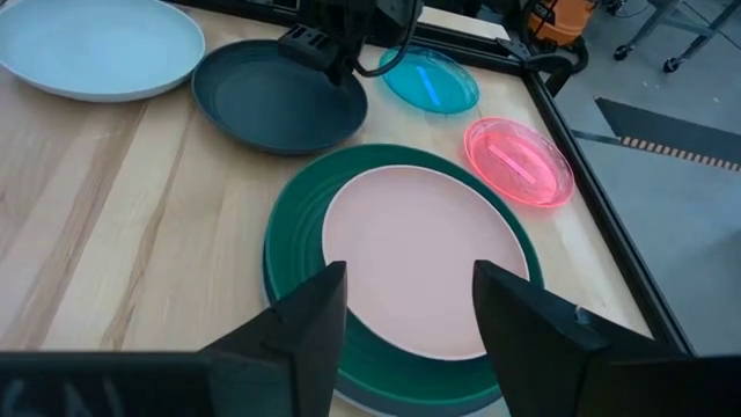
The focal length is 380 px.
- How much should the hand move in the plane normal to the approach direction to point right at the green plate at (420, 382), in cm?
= 2.3 to the right / 15.0 down
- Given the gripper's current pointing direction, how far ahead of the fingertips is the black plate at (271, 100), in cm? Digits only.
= 35.9
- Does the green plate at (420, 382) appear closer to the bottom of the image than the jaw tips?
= yes
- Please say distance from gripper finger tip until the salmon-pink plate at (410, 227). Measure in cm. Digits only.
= 26.0
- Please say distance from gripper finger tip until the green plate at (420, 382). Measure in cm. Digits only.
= 18.7
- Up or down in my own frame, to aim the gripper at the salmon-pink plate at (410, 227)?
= down
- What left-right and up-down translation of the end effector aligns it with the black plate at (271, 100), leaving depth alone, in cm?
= 13.0 to the left / 2.4 up
